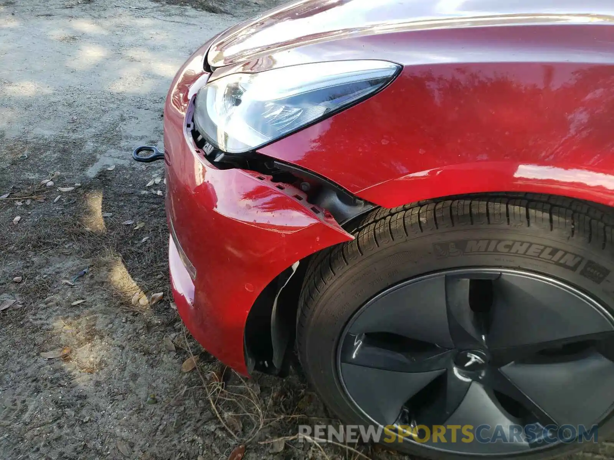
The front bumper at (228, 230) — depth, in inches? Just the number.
41.1
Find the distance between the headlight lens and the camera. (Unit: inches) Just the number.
40.9
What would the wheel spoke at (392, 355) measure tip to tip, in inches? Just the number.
8.0
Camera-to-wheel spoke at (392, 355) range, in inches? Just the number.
44.6
